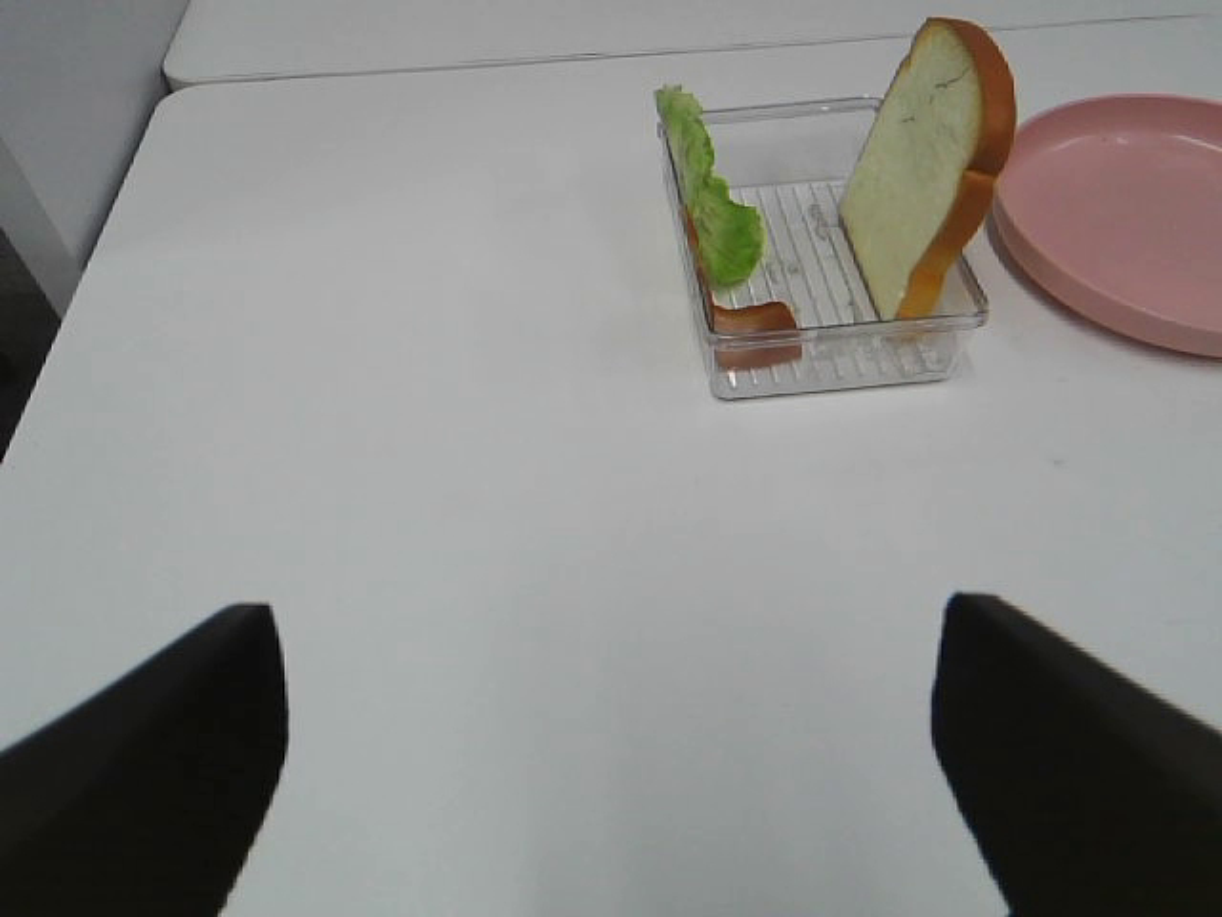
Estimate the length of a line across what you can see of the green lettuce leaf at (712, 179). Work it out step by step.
True size ≈ 10.4 cm
Opposite edges: (688, 94), (742, 281)
Size in pixels = √((742 - 688)² + (281 - 94)²) = 195 px
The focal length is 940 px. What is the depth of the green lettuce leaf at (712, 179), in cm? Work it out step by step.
Distance = focal length · true size / size in pixels = 940 · 10.4 / 195 = 50.1 cm
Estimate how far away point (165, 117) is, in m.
0.651
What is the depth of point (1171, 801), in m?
0.076
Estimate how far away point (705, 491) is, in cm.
43.5
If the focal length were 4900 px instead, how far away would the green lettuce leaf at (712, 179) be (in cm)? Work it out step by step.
Distance = focal length · true size / size in pixels = 4900 · 10.4 / 195 = 261.3 cm
